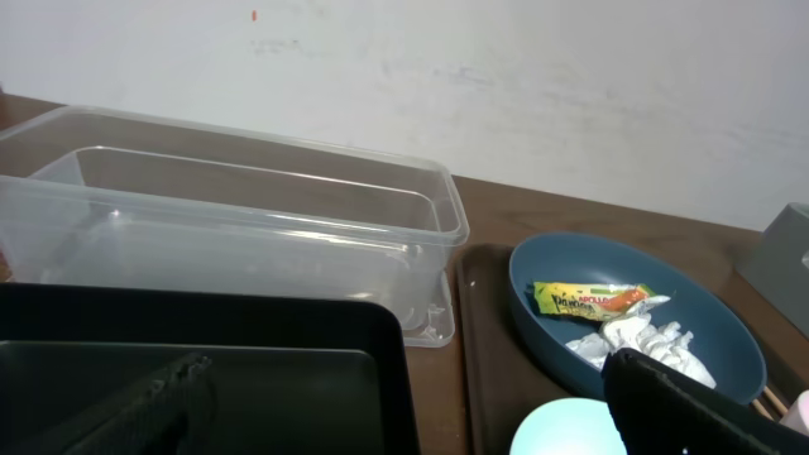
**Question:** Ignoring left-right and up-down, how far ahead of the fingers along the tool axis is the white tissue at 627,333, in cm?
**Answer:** 19.7 cm

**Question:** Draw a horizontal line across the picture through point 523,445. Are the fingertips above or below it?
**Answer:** above

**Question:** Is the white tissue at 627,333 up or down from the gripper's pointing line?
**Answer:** down

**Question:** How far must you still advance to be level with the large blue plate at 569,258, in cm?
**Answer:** 29.2 cm

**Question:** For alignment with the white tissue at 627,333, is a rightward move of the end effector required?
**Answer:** yep

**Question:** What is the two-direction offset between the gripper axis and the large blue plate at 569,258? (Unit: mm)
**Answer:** right 165 mm / down 141 mm

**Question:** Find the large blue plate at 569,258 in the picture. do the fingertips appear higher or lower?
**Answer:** lower

